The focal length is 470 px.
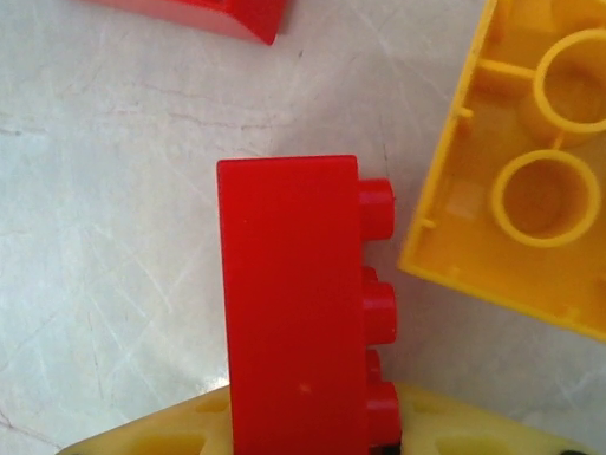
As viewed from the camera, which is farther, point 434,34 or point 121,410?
point 121,410

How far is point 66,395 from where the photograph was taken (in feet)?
0.40

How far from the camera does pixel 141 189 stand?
109 millimetres

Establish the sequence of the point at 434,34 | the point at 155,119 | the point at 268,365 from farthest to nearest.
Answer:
the point at 155,119, the point at 434,34, the point at 268,365

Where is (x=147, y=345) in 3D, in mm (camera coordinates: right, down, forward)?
(-37, 28, 112)

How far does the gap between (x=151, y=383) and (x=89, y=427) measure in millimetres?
25

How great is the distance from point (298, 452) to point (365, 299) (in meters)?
0.02

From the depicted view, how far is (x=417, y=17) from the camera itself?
86mm

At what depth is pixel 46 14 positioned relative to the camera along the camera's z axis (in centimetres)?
11.5

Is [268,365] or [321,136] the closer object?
[268,365]

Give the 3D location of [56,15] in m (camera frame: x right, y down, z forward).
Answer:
(-0.060, -0.052, 0.114)

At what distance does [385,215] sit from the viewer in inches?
2.68

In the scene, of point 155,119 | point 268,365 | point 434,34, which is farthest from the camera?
point 155,119

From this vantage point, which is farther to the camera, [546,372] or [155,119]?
[155,119]

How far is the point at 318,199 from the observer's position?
6.4 cm

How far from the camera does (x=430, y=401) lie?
79 millimetres

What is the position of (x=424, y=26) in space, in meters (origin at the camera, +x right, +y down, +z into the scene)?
(0.023, -0.038, 0.086)

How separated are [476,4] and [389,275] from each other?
0.173 feet

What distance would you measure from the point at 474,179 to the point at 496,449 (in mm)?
44

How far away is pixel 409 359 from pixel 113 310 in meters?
0.07

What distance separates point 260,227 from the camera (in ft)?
0.21

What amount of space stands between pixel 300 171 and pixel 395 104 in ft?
0.12

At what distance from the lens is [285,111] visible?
0.316 feet
